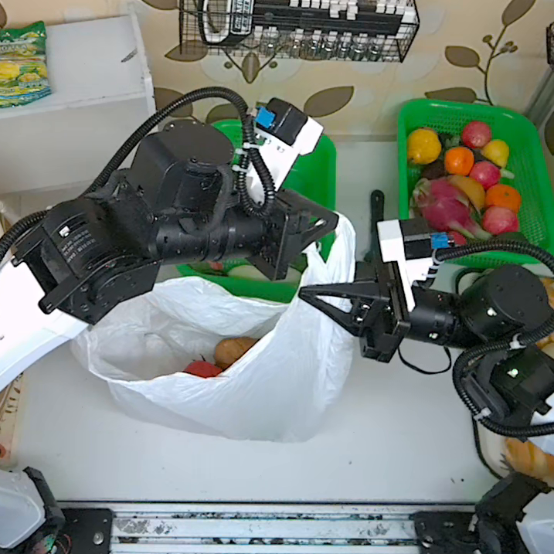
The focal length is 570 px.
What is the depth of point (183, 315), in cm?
71.8
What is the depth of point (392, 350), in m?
0.567
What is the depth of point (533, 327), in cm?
50.6
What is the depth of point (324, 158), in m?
1.075
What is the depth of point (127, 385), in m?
0.622
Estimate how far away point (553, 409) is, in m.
0.523
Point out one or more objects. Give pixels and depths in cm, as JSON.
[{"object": "orange fruit", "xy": [459, 160], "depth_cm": 110.6}, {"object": "yellow lemon", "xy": [424, 145], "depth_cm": 109.6}]
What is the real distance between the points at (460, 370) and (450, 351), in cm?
2.3
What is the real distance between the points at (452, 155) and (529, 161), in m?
0.137
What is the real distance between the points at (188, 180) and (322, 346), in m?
0.330
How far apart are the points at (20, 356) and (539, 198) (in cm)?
96.6
